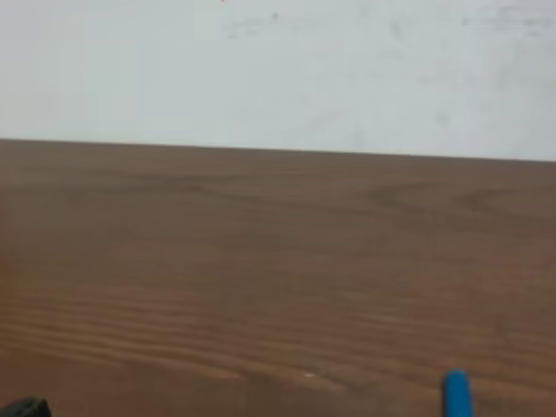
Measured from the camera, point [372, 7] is 55.2 centimetres away.
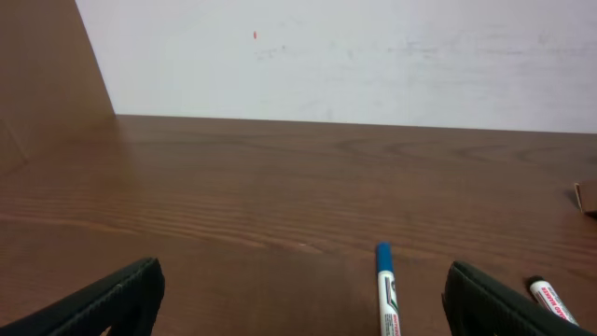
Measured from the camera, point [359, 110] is 60.1 centimetres away.
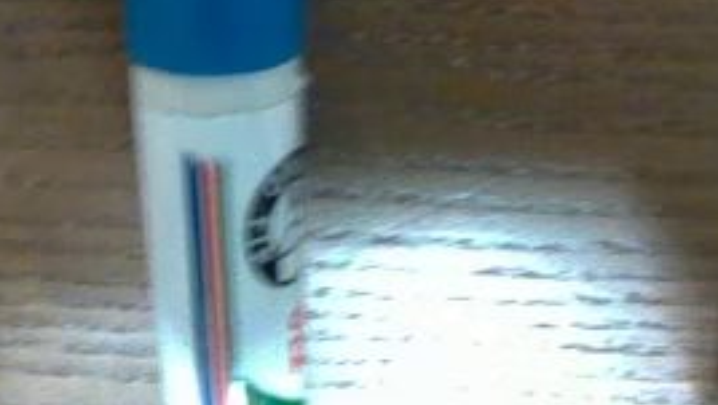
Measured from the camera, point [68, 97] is 8.7 centimetres away.
